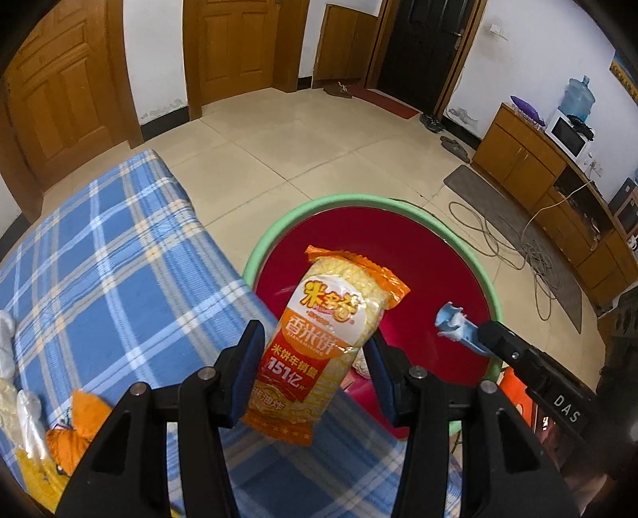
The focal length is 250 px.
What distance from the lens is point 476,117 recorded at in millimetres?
1541

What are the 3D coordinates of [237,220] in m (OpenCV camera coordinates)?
(-0.304, -0.168, 0.907)

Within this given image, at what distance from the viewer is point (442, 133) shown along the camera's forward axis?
1.755 m

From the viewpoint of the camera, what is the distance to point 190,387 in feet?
0.211

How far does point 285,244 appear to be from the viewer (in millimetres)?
229

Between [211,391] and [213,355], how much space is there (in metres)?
0.074

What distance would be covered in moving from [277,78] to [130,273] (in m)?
2.241

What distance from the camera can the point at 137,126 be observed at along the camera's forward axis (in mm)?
1032

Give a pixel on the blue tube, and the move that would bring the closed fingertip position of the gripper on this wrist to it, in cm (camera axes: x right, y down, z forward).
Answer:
(452, 321), offset (9.3, 0.5, 1.6)

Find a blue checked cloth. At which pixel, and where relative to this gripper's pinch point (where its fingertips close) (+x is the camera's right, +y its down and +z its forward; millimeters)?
(119, 271), offset (-158, -28, 20)

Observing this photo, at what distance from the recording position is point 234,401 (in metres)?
0.068

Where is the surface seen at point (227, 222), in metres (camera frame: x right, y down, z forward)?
(-0.344, -0.156, 0.894)

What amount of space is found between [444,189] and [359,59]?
1786 mm

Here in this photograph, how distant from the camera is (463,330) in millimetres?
143

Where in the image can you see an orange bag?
(83, 422)

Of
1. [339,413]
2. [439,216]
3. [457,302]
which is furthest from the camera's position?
[439,216]

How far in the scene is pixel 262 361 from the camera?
0.334ft

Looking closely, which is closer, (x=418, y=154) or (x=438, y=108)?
(x=418, y=154)

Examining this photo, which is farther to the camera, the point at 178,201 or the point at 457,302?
the point at 457,302

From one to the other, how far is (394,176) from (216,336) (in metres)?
1.275
